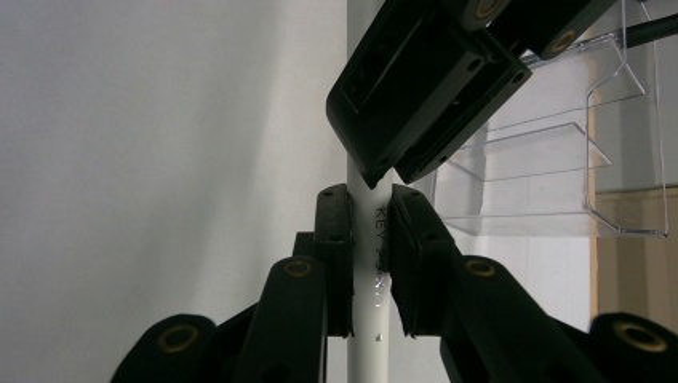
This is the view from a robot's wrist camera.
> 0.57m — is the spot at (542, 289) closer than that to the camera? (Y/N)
Y.
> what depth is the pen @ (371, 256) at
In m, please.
That's 0.082m.
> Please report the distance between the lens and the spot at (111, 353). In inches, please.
It's about 4.4in away.
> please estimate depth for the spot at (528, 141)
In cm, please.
17.9cm from the camera.
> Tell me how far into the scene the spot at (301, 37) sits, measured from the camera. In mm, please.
I'd say 171mm.
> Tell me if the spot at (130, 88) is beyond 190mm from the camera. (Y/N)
N.
